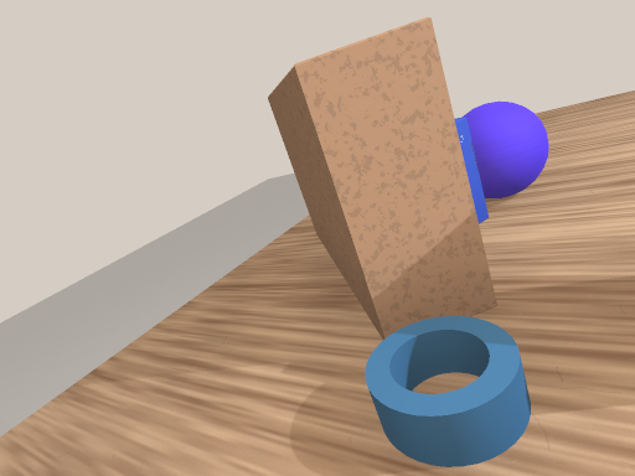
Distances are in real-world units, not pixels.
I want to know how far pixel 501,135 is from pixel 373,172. Approximately 5.8 inches
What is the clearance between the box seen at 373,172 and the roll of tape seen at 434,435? Approximately 0.7 inches
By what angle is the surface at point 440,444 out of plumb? Approximately 0 deg
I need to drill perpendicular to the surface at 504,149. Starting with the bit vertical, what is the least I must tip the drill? Approximately 77 deg
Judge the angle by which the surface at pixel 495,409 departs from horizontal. Approximately 90 deg
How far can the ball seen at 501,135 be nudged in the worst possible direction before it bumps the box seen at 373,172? Approximately 1.9 inches
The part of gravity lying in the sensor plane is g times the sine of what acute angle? Approximately 73 deg
